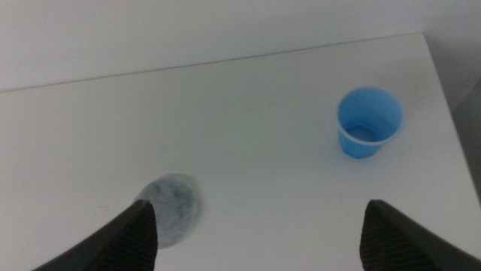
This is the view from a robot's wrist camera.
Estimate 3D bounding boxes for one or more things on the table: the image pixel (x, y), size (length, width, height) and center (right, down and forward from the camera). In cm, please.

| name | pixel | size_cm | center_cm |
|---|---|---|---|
| blue plastic cup | [369, 118] | [6.4, 6.2, 7.9] | [14.5, -0.5, 40.0] |

